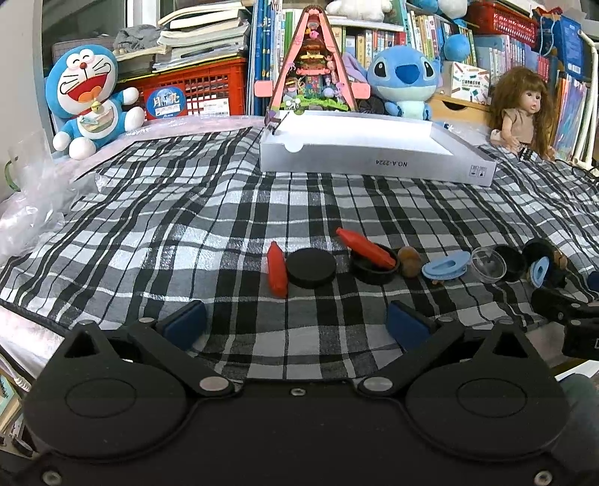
Query: At which pixel can you see a red stick, and how far away, in centimetres? Not visible? Then just say n/a.
Result: 276,269, 17.0 centimetres
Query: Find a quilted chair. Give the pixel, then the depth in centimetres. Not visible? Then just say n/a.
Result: n/a
Query: Does the surface at 266,360 fall at a range of less than 10 centimetres from the camera?
Result: No
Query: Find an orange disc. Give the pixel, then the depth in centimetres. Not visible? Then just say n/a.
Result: n/a
Query: Looking at this photo, what's the depth of the surface at 331,81?
Result: 47.3 centimetres
Query: Can you tell how far the blue clip near 445,265 is from the camera? Not visible? Then just say n/a.
Result: 17.2 centimetres
Query: Give a pixel on the white shallow box, and its distance along the optical axis in centimetres. Not visible? Then just say n/a.
Result: 370,153, 28.4 centimetres
